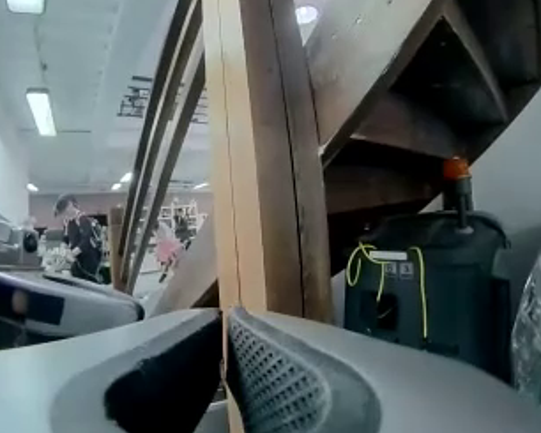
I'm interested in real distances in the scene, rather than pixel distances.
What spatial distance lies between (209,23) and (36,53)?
2.340 m

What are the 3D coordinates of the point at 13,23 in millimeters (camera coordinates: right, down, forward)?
(-1915, -1431, 1119)

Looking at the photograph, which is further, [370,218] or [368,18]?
[370,218]

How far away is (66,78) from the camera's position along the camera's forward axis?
6.487ft

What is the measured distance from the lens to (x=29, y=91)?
1518mm

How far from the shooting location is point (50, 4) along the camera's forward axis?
3.657ft

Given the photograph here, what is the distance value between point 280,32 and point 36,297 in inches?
22.35

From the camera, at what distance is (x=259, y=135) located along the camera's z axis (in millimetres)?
418

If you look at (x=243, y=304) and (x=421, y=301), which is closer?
(x=243, y=304)

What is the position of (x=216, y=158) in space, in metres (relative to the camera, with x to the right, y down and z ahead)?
(-0.106, -0.115, 0.513)

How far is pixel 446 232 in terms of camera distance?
84.6cm

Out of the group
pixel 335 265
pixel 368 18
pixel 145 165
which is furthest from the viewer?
pixel 145 165

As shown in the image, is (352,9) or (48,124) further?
(48,124)

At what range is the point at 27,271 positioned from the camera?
0.558ft

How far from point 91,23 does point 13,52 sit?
0.857 meters

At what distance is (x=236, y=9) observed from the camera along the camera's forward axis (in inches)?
16.34

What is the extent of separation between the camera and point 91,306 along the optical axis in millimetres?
154

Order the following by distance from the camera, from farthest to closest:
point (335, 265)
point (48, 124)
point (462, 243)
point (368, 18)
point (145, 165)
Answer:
point (48, 124) > point (145, 165) > point (335, 265) > point (462, 243) > point (368, 18)

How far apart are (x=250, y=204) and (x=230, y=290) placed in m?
0.181

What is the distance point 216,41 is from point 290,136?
271 mm

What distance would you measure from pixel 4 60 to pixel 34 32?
0.564 meters

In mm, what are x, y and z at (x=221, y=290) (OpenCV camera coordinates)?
(-94, 150, 529)

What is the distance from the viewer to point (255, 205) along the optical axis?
42.2 centimetres
